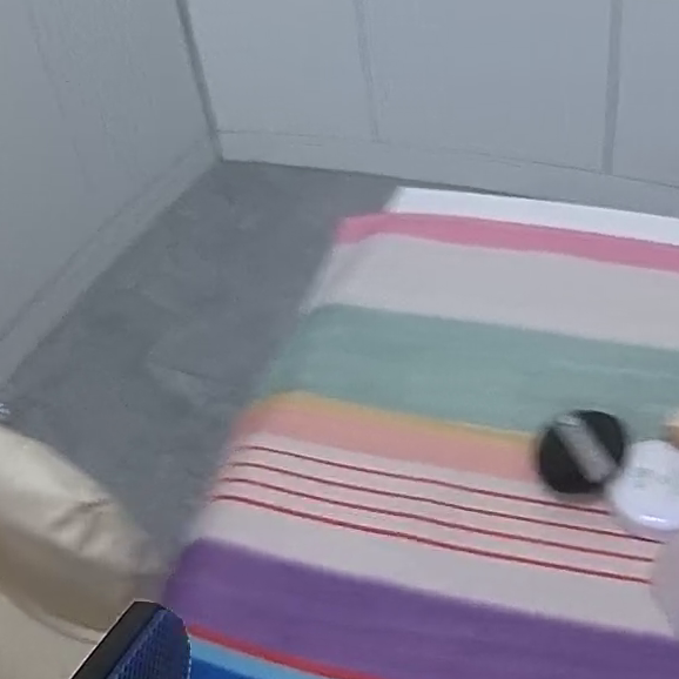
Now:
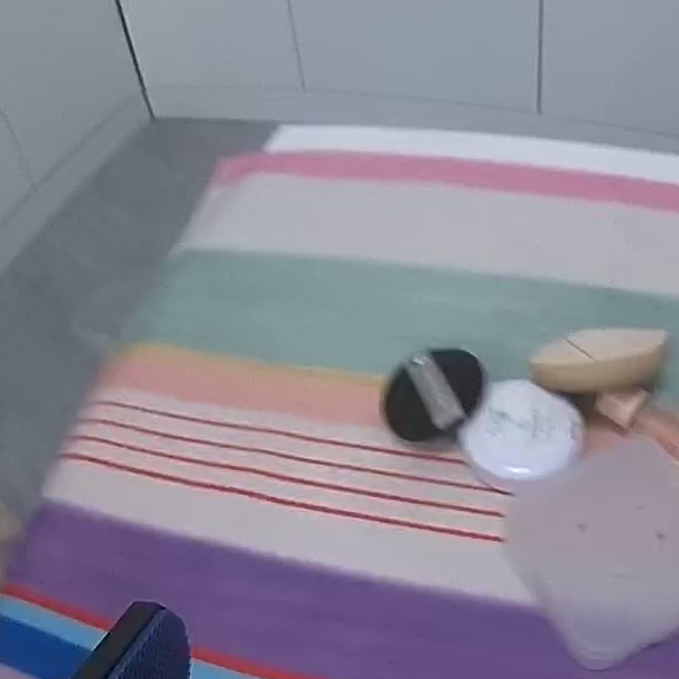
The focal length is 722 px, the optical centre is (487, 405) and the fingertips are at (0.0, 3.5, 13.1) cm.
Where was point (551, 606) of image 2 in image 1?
out of view
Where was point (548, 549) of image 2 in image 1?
out of view
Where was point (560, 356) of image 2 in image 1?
out of view
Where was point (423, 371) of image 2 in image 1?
[572, 431]
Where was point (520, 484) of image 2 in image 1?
[663, 533]
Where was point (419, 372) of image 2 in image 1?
[568, 432]
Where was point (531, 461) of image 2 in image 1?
[671, 512]
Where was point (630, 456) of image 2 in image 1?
out of view
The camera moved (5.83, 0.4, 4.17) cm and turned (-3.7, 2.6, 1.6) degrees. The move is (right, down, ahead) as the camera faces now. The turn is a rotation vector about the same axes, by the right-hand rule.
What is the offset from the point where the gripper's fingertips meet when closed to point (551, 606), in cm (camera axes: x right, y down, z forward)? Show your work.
Match in image 1: out of view, so can't triangulate
Estimated depth ~ 27.2 cm
Right of the camera ~ 2.5 cm
Down from the camera ~ 7.8 cm
From the fingertips = (right, down, depth) - fingertips = (2.5, 7.8, 27.2) - (0.0, 3.5, 13.1) = (2.5, 4.3, 14.1) cm
Between the fingers? no
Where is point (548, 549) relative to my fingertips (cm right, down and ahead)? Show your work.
Match in image 1: out of view, so can't triangulate
Estimated depth ~ 28.2 cm
Right of the camera = (x - centre x) * depth / focal length = (548 - 487) * 28.2 / 722 = 2.4 cm
Down from the camera = (y - centre y) * depth / focal length = (549 - 405) * 28.2 / 722 = 5.6 cm
From the fingertips = (right, down, depth) - fingertips = (2.4, 5.6, 28.2) - (0.0, 3.5, 13.1) = (2.4, 2.1, 15.1) cm
Between the fingers? no
